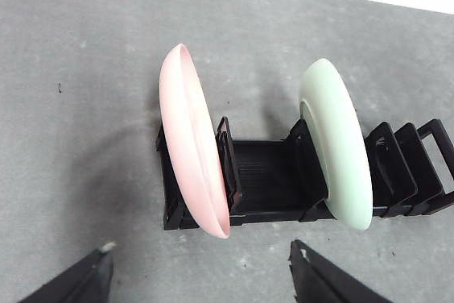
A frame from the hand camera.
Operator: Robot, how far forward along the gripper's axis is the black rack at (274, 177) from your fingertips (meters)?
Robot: 0.352 m
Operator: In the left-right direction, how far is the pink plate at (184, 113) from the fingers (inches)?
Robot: left: 0.6 in
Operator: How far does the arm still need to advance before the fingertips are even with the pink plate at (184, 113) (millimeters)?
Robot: 180 mm
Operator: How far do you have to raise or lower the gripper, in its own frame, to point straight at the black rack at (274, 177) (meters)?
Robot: down: 0.117 m
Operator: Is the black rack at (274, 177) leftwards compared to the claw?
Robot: no
